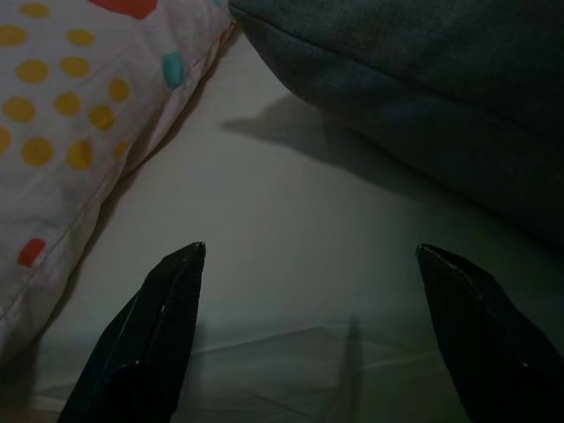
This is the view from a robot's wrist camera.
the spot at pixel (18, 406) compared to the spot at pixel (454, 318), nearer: The spot at pixel (454, 318)
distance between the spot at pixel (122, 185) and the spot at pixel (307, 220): 137 mm
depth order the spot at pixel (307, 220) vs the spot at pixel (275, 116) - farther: The spot at pixel (275, 116)
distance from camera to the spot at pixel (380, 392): 178 mm
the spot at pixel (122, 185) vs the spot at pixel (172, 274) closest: The spot at pixel (172, 274)
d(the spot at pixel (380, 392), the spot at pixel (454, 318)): 110 mm
